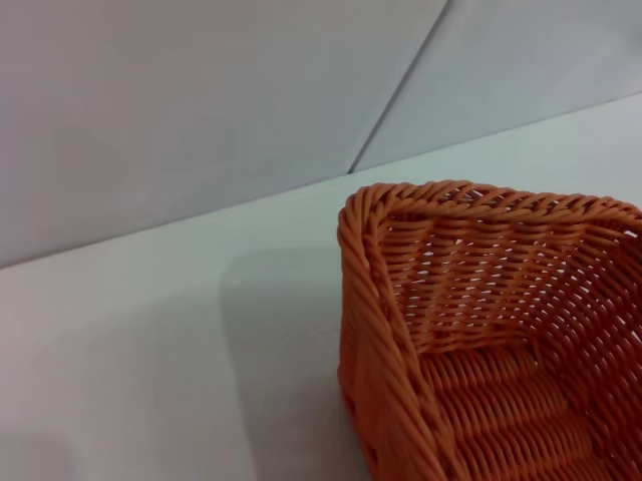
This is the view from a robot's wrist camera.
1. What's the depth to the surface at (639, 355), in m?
About 0.390 m.
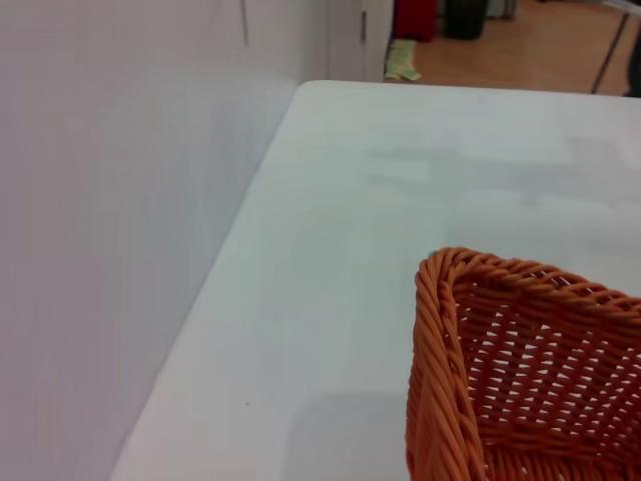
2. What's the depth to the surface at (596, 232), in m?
About 0.515 m.
